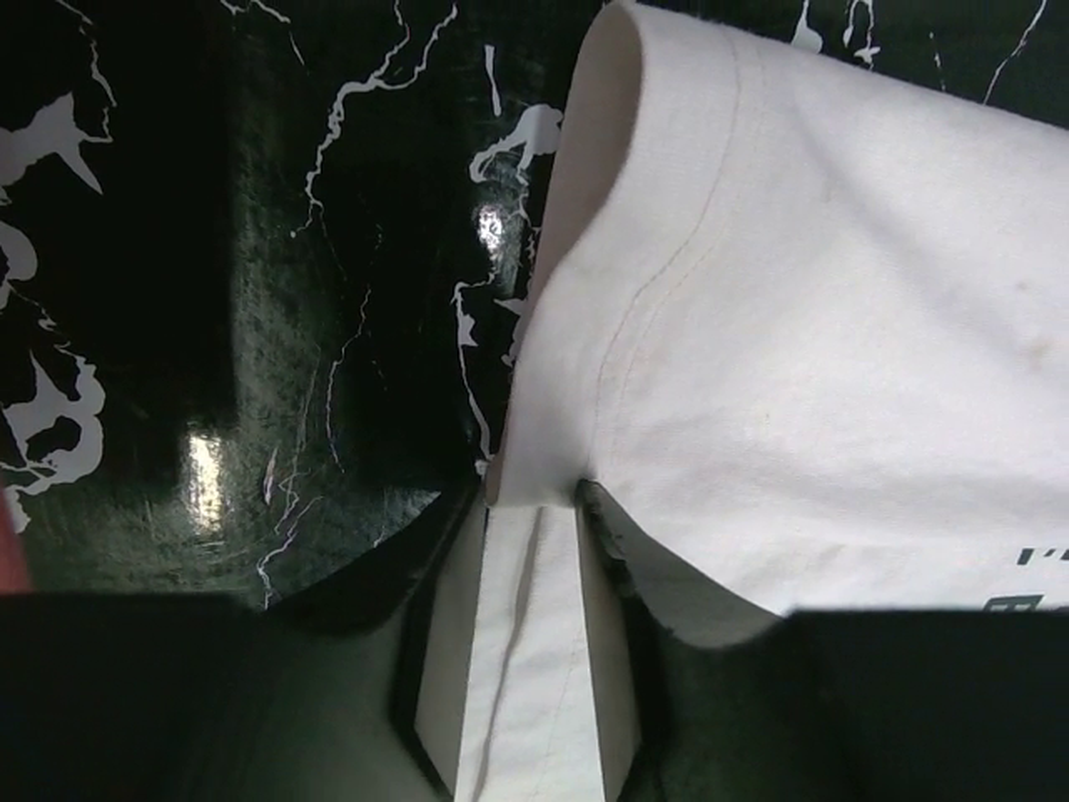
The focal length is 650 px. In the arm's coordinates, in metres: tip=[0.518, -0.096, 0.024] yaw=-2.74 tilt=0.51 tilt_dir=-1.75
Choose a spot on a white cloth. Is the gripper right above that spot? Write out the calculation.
White cloth: pixel (795, 333)
Spot straight below the gripper: (526, 488)
Error right in the picture ~ 0.065 m
Error up in the picture ~ 0.032 m
Picture right, in the arm's axes = (cos(yaw), sin(yaw)) = (cos(-2.74), sin(-2.74)) = (-0.920, -0.391)
Picture up, in the arm's axes = (-sin(yaw), cos(yaw)) = (0.391, -0.920)
Move = error right * picture right + error up * picture up = 0.065 * (-0.920, -0.391) + 0.032 * (0.391, -0.920) = (-0.047, -0.055) m
New position = tip + move = (0.518, -0.096) + (-0.047, -0.055) = (0.471, -0.151) m
Distance to move = sqrt((-0.047)**2 + (-0.055)**2) = 0.072 m
Lined up (within 0.02 m)? 0.072 >= 0.02, so no
